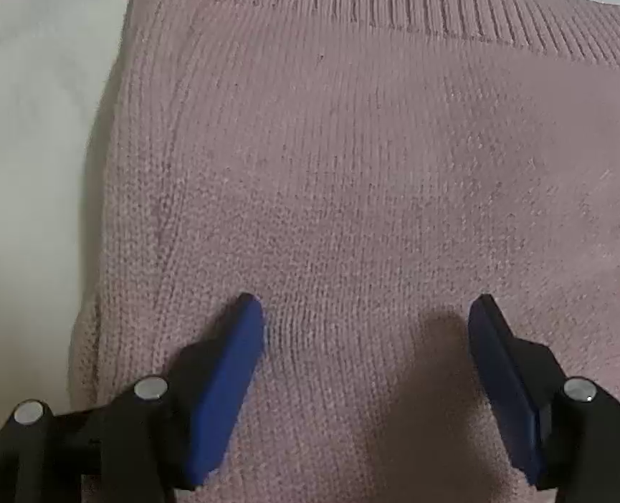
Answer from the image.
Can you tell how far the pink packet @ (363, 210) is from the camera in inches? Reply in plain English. I don't see any pink packet in this image.
Point to a pink knit sweater, then give the depth in inches. (435, 157), 5.5 inches
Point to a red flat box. I don't see any red flat box in this image.
